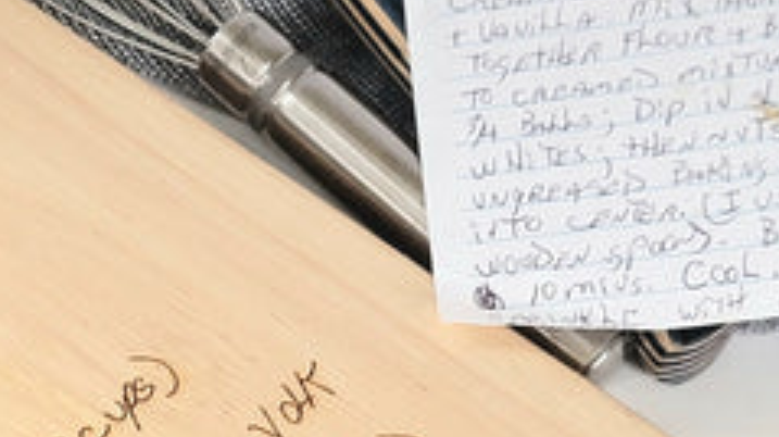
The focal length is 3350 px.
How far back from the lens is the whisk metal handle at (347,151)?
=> around 75.0 centimeters
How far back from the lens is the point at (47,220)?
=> around 72.6 centimeters
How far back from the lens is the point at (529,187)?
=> around 74.0 centimeters
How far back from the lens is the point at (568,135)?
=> around 74.3 centimeters
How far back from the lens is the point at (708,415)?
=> around 76.2 centimeters
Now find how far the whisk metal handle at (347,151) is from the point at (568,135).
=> around 4.9 centimeters
